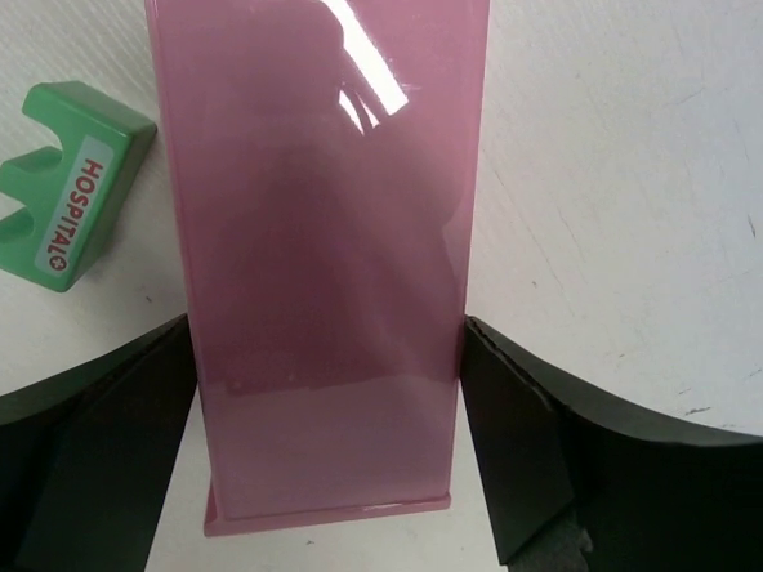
### Direction check: does moving the pink tray at pixel 320,76 to the long green block at pixel 71,191 mean going left or right in the image?
(a) left
(b) right
(a)

### Tell me whether the long green block at pixel 71,191 needs to go down or up in the image to reach the pink tray at pixel 320,76.
(a) up
(b) down
(a)

### Would the fingertips undershoot the long green block at pixel 71,191 if the gripper advanced 6.2 cm?
(a) No
(b) Yes
(a)

